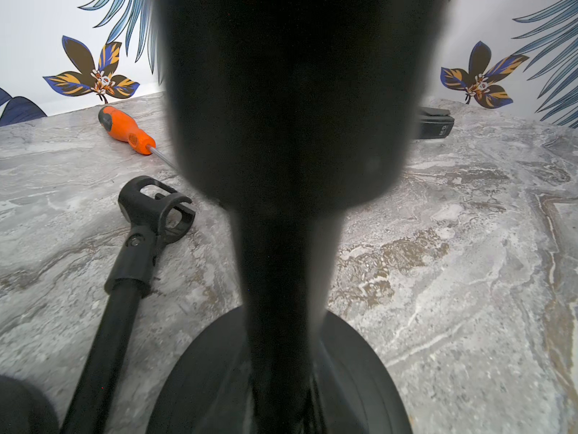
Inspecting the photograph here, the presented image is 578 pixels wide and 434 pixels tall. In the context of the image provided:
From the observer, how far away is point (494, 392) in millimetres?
131

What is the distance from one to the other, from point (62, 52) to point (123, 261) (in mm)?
415

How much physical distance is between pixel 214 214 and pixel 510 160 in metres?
0.36

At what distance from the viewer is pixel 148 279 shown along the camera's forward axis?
148 millimetres

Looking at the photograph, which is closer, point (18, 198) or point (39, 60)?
point (18, 198)

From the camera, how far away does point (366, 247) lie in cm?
19.6

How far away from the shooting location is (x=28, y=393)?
0.364 ft

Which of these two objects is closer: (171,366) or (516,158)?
(171,366)

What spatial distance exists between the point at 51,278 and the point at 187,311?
10.2cm

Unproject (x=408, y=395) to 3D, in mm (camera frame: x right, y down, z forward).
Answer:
(60, 84, 128)

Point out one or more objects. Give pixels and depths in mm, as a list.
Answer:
- orange screwdriver (125, 128): 279 mm
- rod (117, 307): 131 mm
- mic clip (155, 209): 167 mm

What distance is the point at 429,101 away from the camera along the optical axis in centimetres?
47.0

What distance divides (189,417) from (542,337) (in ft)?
0.66

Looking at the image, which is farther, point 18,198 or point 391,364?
point 18,198

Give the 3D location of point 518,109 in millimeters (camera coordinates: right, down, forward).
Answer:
(428, -188, 455)

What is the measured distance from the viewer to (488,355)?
0.14 metres

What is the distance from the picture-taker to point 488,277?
7.14 inches

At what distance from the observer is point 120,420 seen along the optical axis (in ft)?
0.38
